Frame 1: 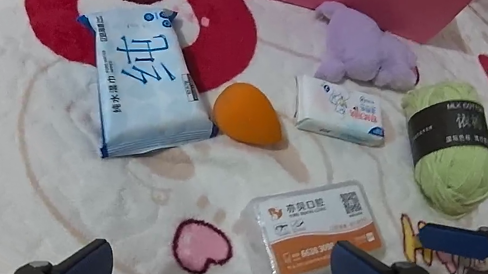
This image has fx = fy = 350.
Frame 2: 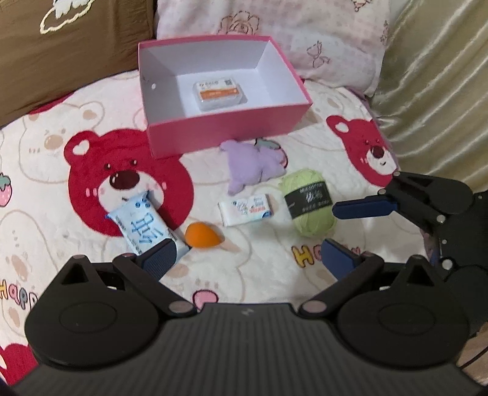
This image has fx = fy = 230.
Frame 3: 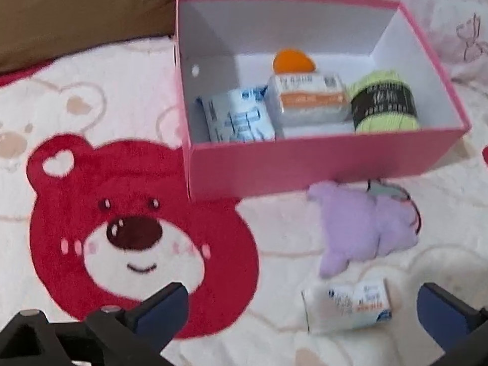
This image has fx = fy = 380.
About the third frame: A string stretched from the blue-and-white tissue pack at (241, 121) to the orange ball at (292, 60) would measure 110 mm.
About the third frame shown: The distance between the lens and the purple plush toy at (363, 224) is 362 mm.
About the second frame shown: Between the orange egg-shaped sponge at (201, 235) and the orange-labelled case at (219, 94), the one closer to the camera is the orange egg-shaped sponge.
